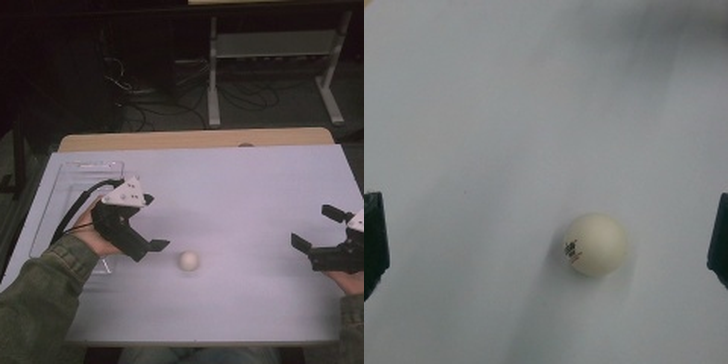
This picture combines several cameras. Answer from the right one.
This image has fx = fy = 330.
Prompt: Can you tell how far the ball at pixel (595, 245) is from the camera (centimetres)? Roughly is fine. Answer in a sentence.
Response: It's about 20 centimeters away.

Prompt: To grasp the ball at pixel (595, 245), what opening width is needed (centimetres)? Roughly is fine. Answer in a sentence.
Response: I'd estimate 4 centimeters.

